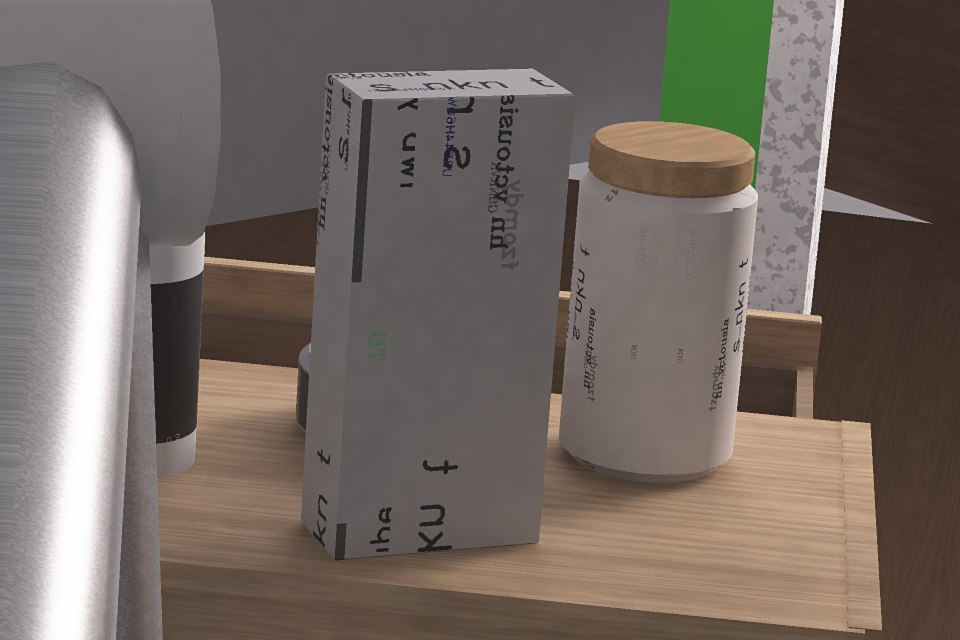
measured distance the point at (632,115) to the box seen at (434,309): 16 ft
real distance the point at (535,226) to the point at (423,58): 15 ft
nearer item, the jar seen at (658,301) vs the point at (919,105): the jar seen at (658,301)
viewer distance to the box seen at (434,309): 4 ft
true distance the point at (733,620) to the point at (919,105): 15 ft
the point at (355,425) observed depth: 4 ft
